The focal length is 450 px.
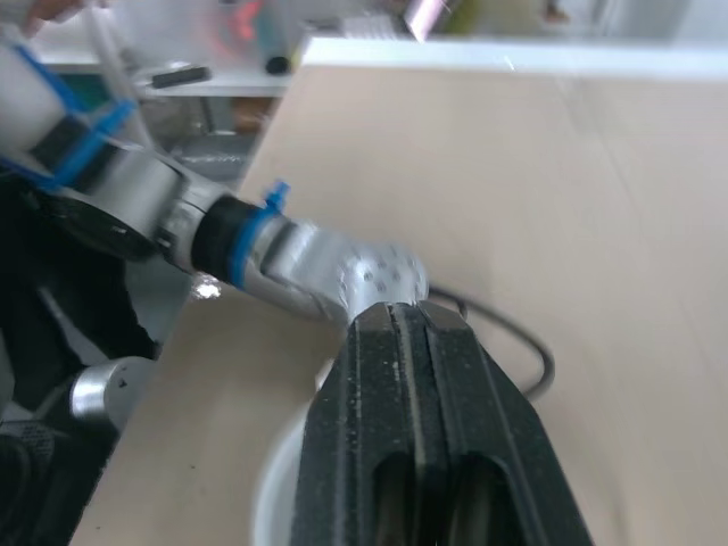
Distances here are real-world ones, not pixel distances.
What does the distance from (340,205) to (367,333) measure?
0.353 metres

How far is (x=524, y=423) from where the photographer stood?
6.1 cm

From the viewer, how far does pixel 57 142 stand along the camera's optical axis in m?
0.248

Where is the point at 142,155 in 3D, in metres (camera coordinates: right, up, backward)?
(-0.139, 0.074, -0.275)

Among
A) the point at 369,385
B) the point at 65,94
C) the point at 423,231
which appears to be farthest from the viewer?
the point at 423,231

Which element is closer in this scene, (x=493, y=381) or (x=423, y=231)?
(x=493, y=381)

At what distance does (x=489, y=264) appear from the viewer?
0.370 meters

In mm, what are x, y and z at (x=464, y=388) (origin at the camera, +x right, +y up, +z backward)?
(14, -16, -63)

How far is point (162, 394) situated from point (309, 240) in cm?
13.9

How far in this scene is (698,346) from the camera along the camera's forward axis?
32.1 cm

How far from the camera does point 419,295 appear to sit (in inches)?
10.37

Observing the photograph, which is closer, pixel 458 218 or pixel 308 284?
pixel 308 284

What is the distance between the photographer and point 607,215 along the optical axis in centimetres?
41.9

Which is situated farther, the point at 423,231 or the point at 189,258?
the point at 423,231

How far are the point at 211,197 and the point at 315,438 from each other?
0.822ft

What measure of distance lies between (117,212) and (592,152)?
47.0cm

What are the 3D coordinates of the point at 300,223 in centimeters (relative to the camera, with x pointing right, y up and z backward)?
(-4.1, 3.2, -28.4)

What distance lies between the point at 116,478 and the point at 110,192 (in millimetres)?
166

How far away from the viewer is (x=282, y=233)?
0.276 m

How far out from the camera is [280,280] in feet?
0.889

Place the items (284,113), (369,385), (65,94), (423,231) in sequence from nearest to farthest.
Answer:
(369,385), (65,94), (423,231), (284,113)

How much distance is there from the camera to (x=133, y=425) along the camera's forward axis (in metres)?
0.272

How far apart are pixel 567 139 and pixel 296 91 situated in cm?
33.9
